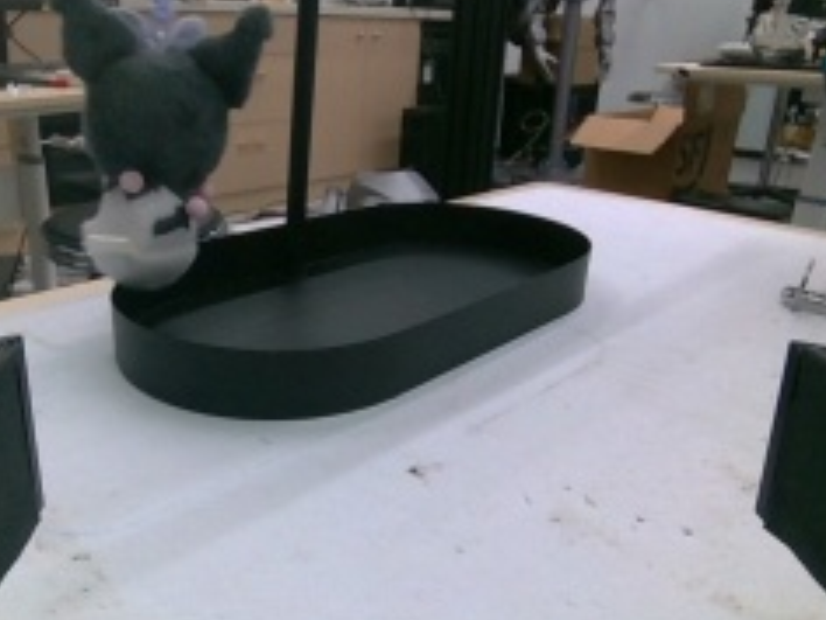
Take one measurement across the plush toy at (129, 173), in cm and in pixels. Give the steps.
Physical span ~ 11.5 cm
Endpoints: (111, 274), (156, 23)
Apparent span = sqrt((156 - 111)**2 + (274 - 23)**2) = 255 px
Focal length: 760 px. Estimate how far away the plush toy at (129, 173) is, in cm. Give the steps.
Distance = focal length * physical span / apparent span = 760 * 11.5 / 255 = 34.3 cm
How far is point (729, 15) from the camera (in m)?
4.04
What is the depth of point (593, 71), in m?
3.63
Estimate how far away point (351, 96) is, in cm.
330.4
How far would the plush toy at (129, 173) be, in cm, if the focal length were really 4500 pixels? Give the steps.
Distance = focal length * physical span / apparent span = 4500 * 11.5 / 255 = 202.9 cm
